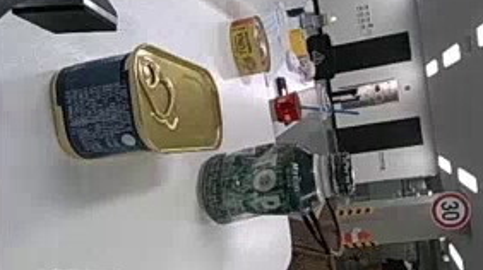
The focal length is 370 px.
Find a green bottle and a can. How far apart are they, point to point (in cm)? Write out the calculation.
Green bottle: at (268, 180), depth ≈ 31.0 cm
Can: at (134, 98), depth ≈ 17.4 cm
Difference in the image plane ≈ 7.4 cm
Depth difference = 31.0 − 17.4 = 13.6 cm
Total distance = √(difference in the image plane² + depth difference²) = √(7.4² + 13.6²) = 15.5 cm
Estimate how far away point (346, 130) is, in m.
9.548
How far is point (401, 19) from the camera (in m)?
8.736
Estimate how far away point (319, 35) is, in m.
1.928
